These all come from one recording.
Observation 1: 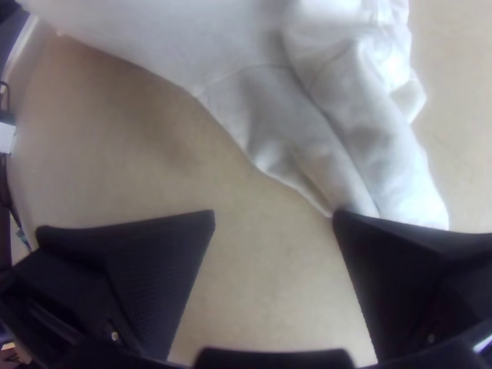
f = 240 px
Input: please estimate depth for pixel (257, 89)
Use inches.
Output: 4.7
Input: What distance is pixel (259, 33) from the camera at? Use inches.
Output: 4.8
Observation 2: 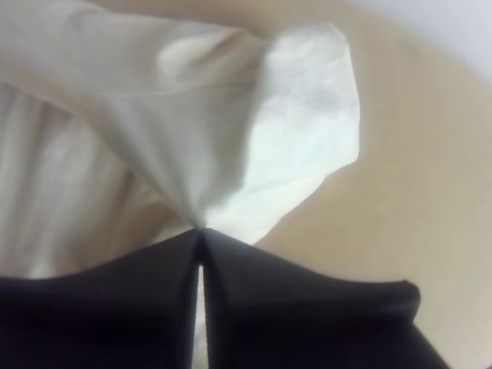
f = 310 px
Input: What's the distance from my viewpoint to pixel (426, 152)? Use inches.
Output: 9.7
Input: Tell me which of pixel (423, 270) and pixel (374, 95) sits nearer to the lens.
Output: pixel (423, 270)
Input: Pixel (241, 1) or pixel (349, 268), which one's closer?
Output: pixel (349, 268)
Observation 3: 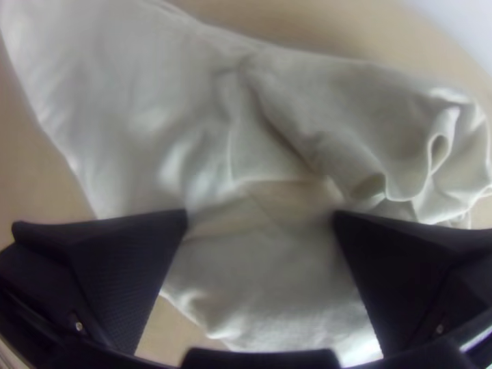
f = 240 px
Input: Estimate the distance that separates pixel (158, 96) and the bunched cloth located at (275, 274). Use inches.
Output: 4.7
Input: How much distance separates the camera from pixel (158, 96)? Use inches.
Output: 5.1
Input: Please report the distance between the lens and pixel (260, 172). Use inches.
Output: 4.4
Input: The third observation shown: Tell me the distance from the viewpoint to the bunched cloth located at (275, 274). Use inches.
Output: 4.0
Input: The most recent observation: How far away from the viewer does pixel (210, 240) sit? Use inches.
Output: 4.2
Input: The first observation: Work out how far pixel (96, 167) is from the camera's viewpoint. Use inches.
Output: 6.9
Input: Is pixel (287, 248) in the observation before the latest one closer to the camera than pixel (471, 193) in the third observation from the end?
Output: no
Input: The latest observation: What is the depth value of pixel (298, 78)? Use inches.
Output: 4.2
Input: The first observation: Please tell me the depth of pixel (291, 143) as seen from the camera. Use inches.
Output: 4.5
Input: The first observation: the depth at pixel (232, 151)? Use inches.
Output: 5.5
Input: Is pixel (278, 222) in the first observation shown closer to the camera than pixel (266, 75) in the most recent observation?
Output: no
